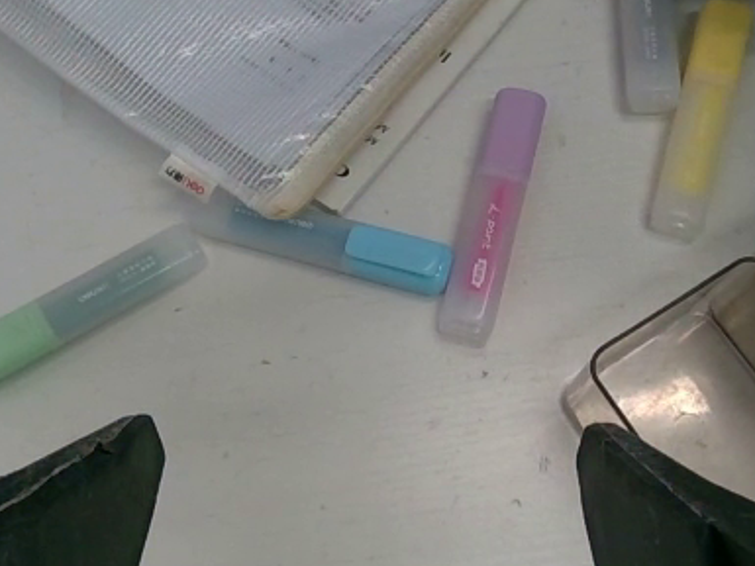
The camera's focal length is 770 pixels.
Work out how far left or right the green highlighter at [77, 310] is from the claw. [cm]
13.3 centimeters to the left.

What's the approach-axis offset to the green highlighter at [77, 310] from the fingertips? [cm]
About 14.3 centimeters.

